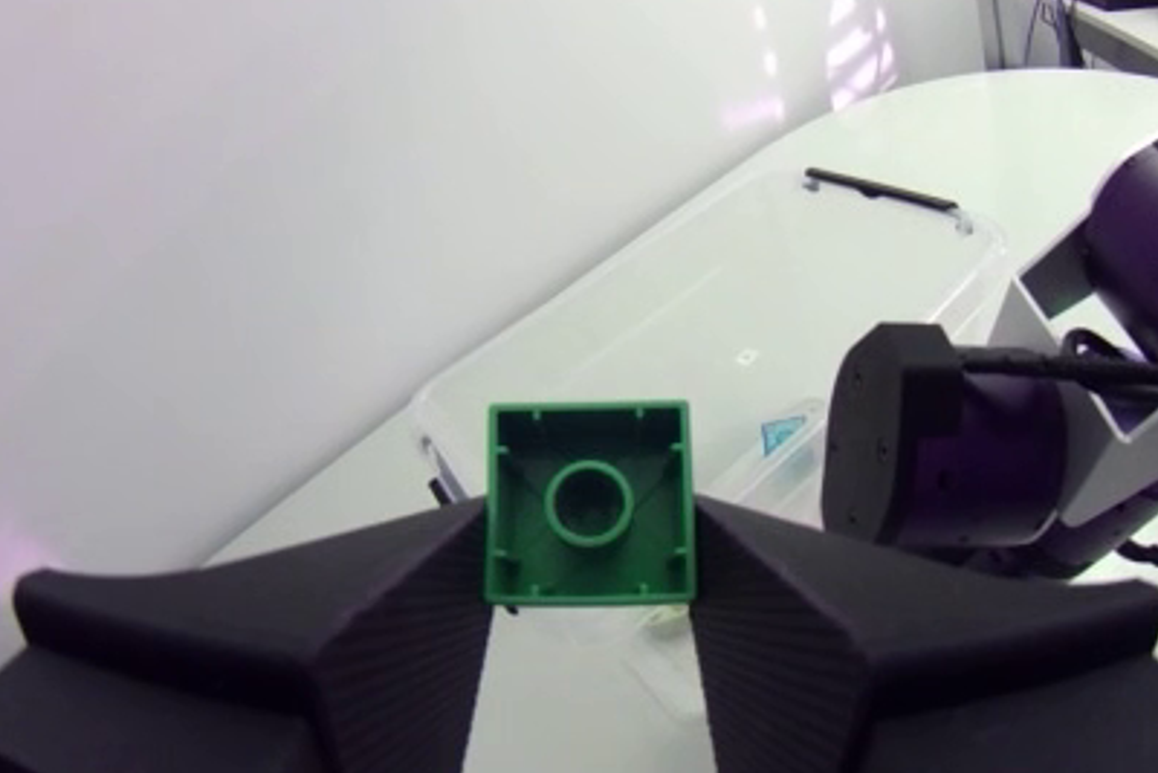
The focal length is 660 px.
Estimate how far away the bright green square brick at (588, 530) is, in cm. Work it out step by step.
Actual size ≈ 3.4 cm
Edges: (585, 403), (591, 605)
Size in pixels = sqrt((591 - 585)^2 + (605 - 403)^2) = 202 px
Depth = focal length * actual size / size in pixels = 660 * 3.4 / 202 = 11.1 cm
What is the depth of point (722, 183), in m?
0.820
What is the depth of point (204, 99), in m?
0.474
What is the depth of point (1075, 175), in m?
0.567
